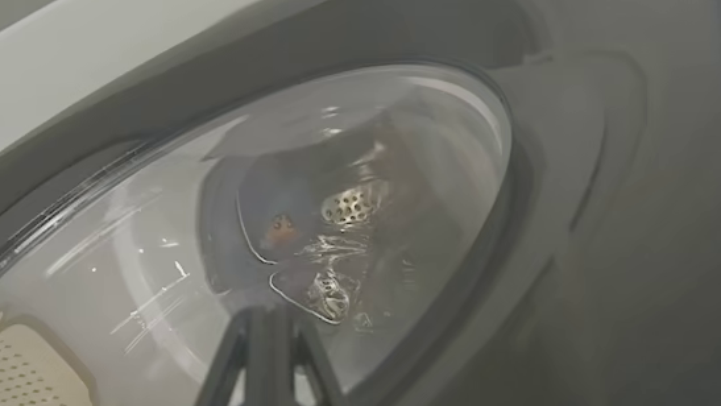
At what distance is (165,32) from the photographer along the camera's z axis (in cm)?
41.7

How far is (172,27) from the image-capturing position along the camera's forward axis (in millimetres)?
415

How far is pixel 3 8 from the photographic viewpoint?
0.771 m

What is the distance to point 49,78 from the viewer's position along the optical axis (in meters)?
0.448

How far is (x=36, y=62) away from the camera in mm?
441

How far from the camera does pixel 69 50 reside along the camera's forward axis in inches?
17.03
